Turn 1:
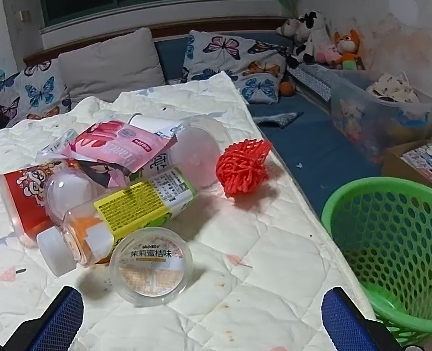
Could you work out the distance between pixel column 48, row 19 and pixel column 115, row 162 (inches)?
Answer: 107.4 inches.
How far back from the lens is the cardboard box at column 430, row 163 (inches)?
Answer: 31.3 inches.
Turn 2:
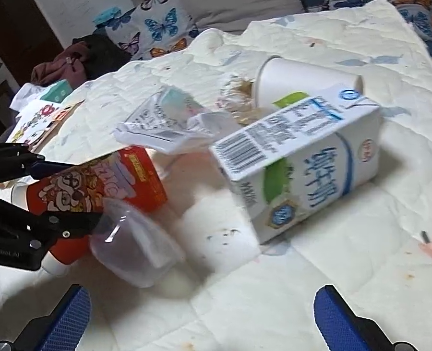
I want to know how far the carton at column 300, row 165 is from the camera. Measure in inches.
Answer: 6.6 inches.
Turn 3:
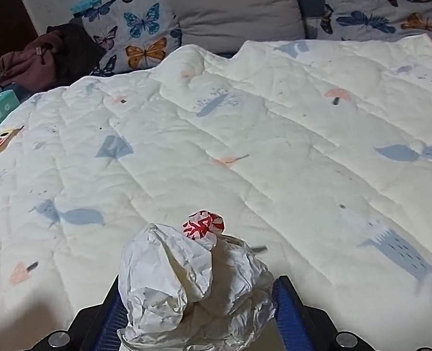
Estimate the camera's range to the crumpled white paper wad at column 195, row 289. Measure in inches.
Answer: 3.6 inches.
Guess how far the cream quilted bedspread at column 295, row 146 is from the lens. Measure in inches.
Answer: 9.5 inches.
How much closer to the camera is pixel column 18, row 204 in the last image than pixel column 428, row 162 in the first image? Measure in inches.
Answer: 20.6 inches.
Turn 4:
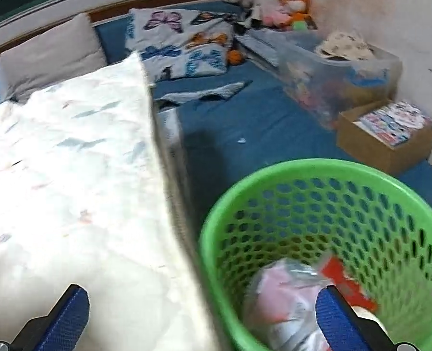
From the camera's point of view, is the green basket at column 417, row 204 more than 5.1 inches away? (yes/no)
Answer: Yes.
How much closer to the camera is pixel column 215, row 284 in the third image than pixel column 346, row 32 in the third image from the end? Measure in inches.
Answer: 11.8 inches.
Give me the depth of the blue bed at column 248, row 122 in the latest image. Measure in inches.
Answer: 38.9 inches.
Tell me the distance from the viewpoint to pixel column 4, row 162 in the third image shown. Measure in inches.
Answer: 14.3 inches.
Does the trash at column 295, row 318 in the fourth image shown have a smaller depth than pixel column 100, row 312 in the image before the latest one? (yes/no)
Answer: No.
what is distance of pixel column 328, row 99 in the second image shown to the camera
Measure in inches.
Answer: 7.2 inches.
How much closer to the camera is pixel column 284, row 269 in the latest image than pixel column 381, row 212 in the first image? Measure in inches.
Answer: 4.0 inches.
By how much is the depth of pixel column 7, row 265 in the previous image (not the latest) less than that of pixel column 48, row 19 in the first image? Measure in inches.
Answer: 74.2 inches.
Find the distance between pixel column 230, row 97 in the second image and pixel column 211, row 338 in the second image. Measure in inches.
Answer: 7.9 inches.
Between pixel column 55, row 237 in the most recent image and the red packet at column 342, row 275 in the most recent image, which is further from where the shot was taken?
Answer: The red packet at column 342, row 275 in the most recent image.
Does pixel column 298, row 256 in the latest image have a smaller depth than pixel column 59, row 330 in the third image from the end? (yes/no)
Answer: No.
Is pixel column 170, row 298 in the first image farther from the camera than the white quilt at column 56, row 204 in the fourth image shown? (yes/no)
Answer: No.
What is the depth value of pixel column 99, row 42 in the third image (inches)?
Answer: 57.3 inches.
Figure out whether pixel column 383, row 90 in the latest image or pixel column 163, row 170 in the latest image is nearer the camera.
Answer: Pixel column 163, row 170 in the latest image.
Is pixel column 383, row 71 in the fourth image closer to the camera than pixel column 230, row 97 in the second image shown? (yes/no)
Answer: No.
